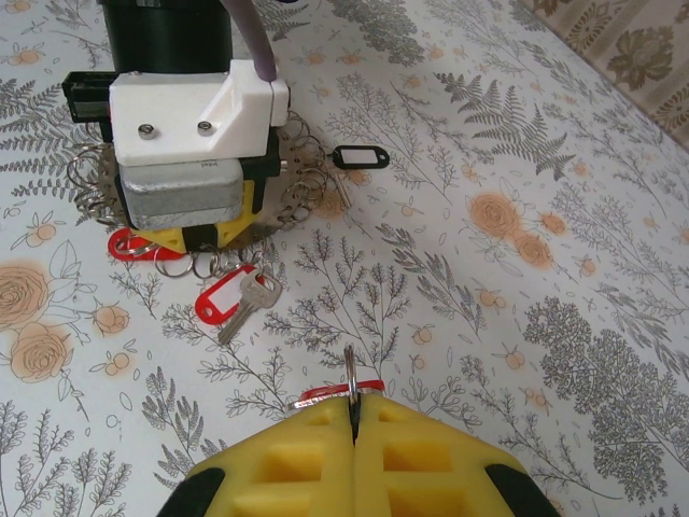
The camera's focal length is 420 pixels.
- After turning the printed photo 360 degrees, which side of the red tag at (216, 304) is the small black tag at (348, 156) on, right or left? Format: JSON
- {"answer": "right"}
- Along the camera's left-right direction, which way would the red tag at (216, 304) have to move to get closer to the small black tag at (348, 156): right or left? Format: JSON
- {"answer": "right"}
